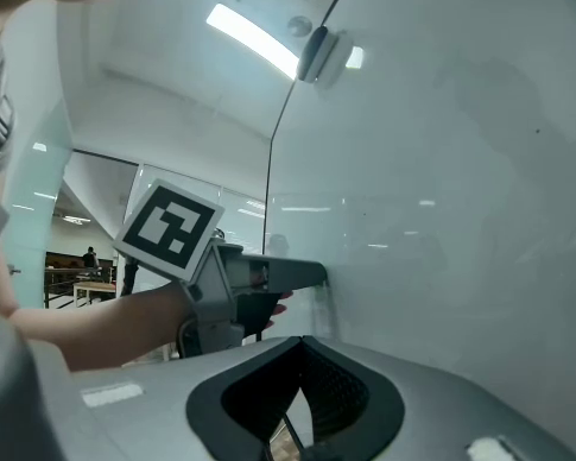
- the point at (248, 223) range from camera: 2665 millimetres
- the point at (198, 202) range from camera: 136 millimetres
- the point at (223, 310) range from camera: 122 millimetres
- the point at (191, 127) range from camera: 2215 millimetres
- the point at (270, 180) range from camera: 659 millimetres
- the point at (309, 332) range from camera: 222 millimetres
